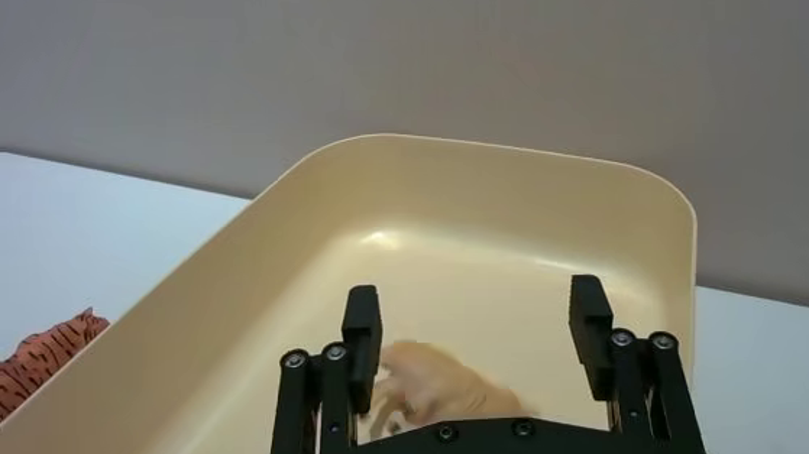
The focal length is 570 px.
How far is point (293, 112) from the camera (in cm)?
41.6
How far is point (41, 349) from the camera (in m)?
0.292
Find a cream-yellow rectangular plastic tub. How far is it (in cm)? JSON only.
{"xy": [471, 234], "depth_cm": 39.7}
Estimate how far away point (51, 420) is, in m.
0.241
